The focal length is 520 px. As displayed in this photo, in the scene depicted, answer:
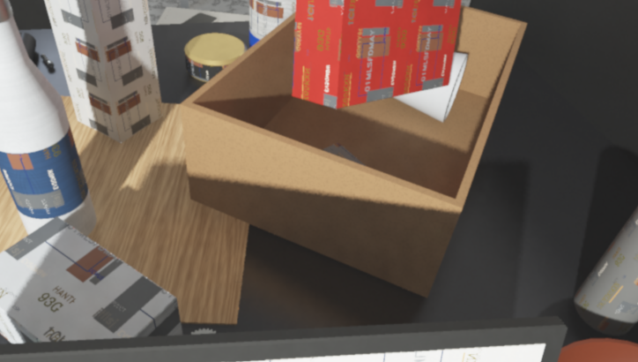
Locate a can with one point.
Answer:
[211,54]

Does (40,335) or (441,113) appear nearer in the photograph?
(40,335)

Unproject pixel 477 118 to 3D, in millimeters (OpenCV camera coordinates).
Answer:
(216, -85, 697)

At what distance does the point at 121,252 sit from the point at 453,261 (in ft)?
1.053

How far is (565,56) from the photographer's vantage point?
75.4 cm

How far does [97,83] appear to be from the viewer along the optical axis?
555 mm

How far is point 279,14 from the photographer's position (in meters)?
0.697

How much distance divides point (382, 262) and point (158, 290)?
0.199 meters

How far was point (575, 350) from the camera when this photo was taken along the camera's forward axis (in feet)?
1.325

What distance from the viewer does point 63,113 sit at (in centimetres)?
42.1

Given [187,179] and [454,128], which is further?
[454,128]

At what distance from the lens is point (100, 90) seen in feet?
1.838

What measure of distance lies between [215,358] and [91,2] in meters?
0.402

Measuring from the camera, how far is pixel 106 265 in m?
0.398

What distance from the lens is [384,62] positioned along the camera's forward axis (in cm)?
50.1

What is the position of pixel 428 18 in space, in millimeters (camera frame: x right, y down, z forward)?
(114, -169, 533)

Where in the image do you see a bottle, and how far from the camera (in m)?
[24,117], 0.392 m

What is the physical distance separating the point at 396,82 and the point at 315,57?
3.88 inches

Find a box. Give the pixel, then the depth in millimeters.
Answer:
(69, 291), 379 millimeters

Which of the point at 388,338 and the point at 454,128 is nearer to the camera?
the point at 388,338
